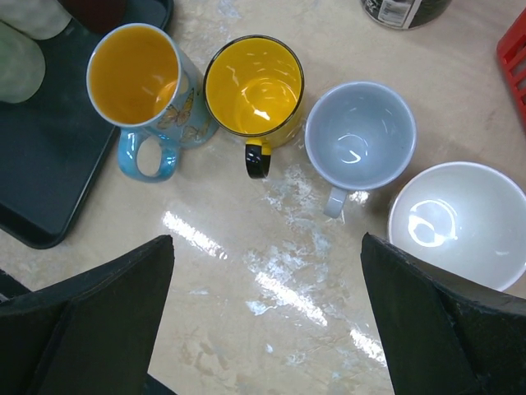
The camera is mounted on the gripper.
If the arm was aimed at the yellow mug at (x=255, y=80) but stopped at the blue mug at (x=145, y=85), on which side of its target did it miss, right or left?
a) right
b) left
b
Suppose a robot must pull the red basket at (x=512, y=44), not push it, so it ends up further off-centre in the image. Which side of the red basket at (x=512, y=44) should the gripper hold, left or right?
a) left
b) right
b
Turning the camera which way, right or left, would fail to move the blue mug at (x=145, y=85) toward the centre of the frame?
a) left
b) right
b
